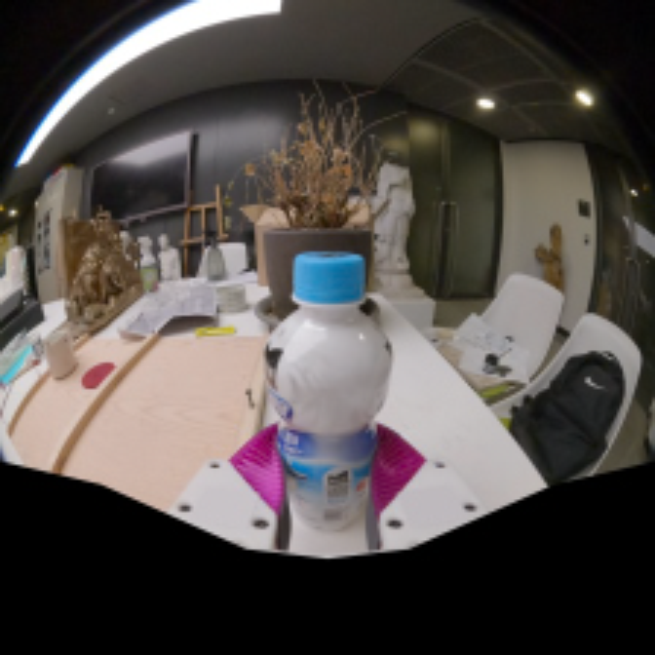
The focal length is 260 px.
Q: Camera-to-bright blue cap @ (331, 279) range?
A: Approx. 9 cm
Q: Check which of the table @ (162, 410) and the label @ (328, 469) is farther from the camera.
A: The table
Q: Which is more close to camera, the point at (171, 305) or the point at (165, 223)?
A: The point at (171, 305)
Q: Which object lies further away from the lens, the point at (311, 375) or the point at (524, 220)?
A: The point at (524, 220)
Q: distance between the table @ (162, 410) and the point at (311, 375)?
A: Approx. 30 cm
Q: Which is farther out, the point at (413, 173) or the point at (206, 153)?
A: The point at (413, 173)
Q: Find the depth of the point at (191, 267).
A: Approx. 234 cm
